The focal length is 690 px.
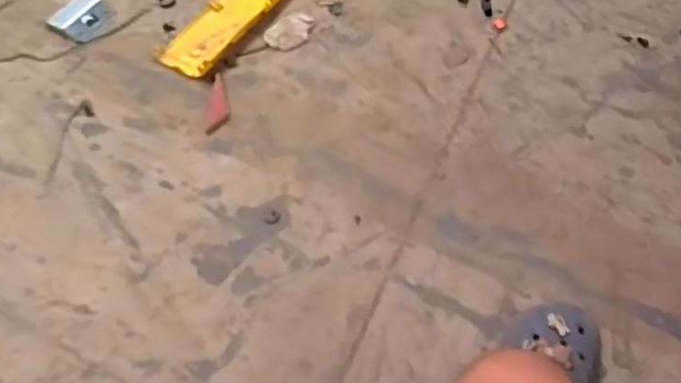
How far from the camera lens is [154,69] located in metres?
1.135

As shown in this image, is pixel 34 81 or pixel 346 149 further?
pixel 34 81

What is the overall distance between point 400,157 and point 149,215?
345 mm

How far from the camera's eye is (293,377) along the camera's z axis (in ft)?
2.859

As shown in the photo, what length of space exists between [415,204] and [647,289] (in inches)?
12.76

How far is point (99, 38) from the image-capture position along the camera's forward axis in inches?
46.70

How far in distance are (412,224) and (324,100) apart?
0.254 meters

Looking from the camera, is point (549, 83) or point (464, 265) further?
point (549, 83)

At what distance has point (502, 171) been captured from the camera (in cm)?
96.9

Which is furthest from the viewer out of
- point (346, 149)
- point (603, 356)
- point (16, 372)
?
point (346, 149)

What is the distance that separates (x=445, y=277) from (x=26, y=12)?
0.838 meters

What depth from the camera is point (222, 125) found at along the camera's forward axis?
1.070 m

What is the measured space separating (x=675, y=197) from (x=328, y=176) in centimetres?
48.9

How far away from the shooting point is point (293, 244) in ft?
3.133

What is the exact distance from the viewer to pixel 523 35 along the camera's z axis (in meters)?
1.088

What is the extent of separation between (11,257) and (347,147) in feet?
1.477

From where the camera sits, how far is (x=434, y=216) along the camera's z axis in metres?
0.939

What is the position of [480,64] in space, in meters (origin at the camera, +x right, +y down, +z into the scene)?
(0.223, -0.201, 1.066)

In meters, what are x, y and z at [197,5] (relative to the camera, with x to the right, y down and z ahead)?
(-0.232, -0.313, 1.194)

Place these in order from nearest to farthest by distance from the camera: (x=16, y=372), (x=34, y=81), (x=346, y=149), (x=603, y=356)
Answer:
(x=603, y=356), (x=16, y=372), (x=346, y=149), (x=34, y=81)

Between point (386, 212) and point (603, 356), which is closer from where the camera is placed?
point (603, 356)

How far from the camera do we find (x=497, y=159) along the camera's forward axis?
978 mm

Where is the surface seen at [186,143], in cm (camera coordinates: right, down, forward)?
(-21.5, -7.3, 106.2)
